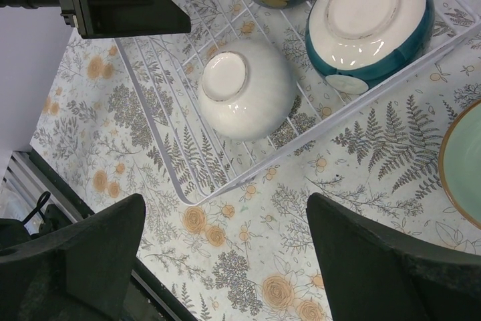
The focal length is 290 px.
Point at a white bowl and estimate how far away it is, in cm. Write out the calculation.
Position in the image: (248, 85)
Opposite edges: (213, 127), (280, 53)
Size in the image = sqrt((280 - 213)^2 + (127 - 53)^2) = 100 px
Real size: about 10.8 cm
Distance from the camera = focal length * real size / size in the image = 290 * 10.8 / 100 = 31.3 cm
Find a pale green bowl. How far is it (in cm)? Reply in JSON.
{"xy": [473, 155], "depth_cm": 26.7}
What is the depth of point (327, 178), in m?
0.330
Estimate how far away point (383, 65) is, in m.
0.245
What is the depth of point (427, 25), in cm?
23.9
